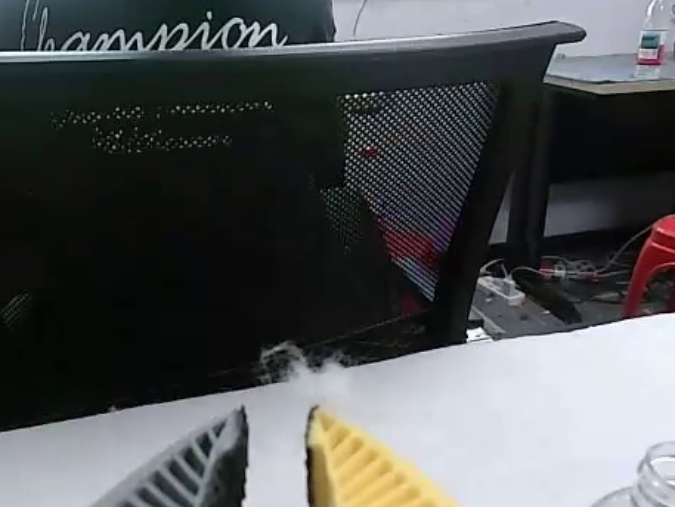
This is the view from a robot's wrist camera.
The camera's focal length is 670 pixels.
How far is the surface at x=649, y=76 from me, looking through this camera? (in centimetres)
175.6 cm
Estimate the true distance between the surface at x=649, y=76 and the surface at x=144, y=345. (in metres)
1.629 m
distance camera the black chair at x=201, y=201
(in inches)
18.2 in
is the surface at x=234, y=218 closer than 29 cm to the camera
No
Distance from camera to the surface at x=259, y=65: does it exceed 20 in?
No
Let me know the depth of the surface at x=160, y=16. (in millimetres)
617 mm
